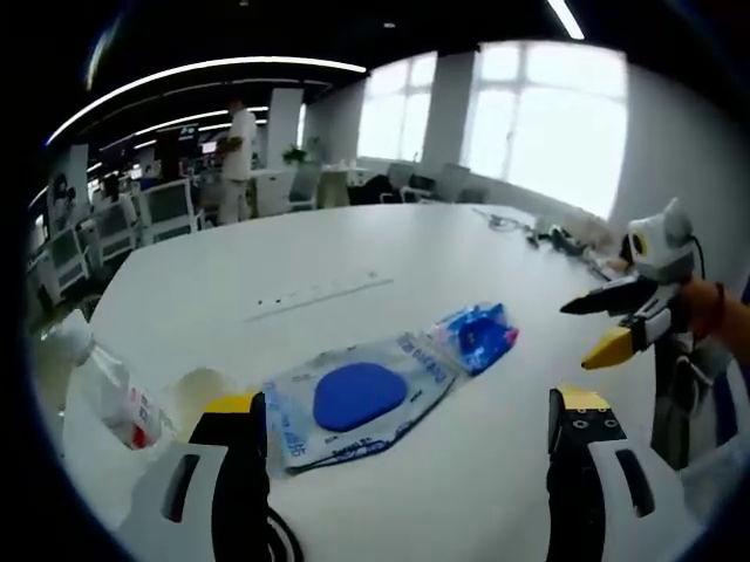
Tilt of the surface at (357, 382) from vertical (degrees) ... 88
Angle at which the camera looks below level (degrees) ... 30
